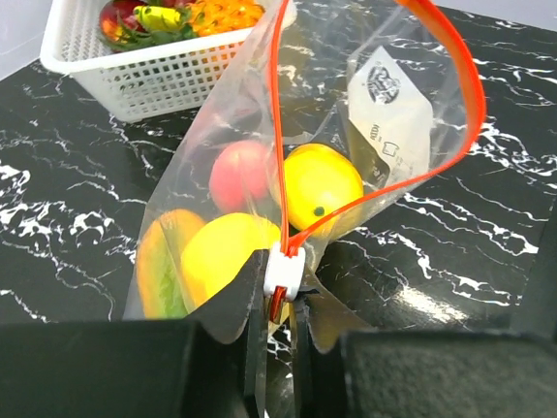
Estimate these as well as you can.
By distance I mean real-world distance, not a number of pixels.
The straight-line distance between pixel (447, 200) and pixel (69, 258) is 36.6 cm.
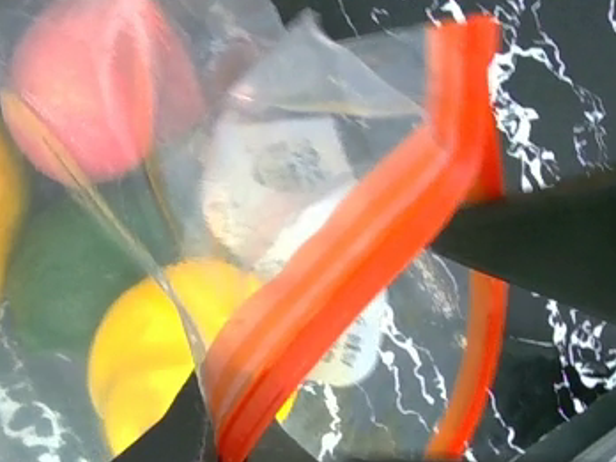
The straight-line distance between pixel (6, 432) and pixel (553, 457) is 32.3 cm.
